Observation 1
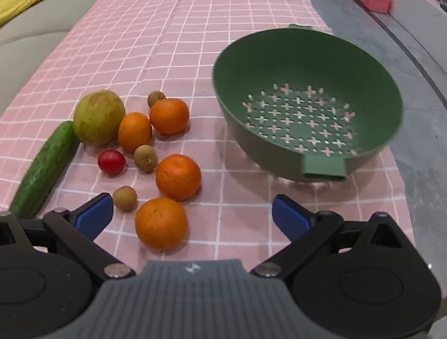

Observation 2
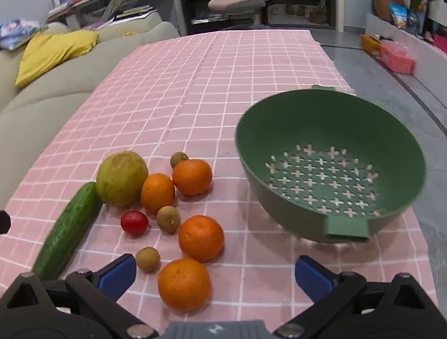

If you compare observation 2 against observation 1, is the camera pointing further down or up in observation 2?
Up

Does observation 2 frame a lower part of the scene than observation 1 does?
No

